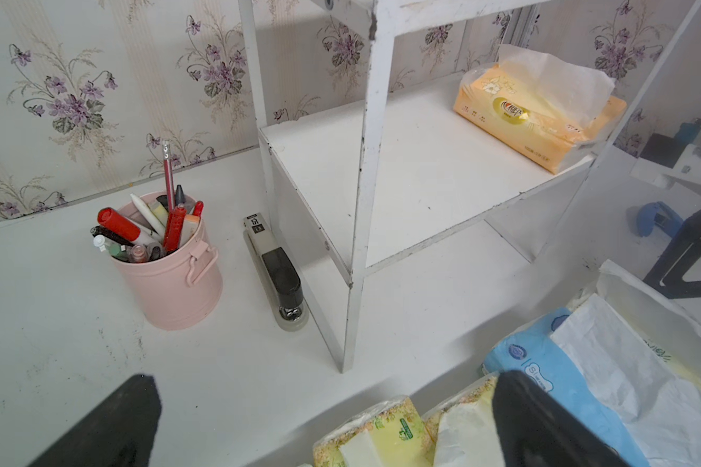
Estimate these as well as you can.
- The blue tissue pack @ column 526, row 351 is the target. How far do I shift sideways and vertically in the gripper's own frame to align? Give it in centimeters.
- You'd move 18 cm to the right and 19 cm down.
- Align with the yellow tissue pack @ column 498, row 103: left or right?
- From what I can see, right.
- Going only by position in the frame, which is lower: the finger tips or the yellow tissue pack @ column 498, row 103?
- In the frame, the finger tips appear lower than the yellow tissue pack @ column 498, row 103.
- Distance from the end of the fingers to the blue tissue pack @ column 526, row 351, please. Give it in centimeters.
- The gap is 31 cm.
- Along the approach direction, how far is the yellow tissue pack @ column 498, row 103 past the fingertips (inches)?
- 12 in more.
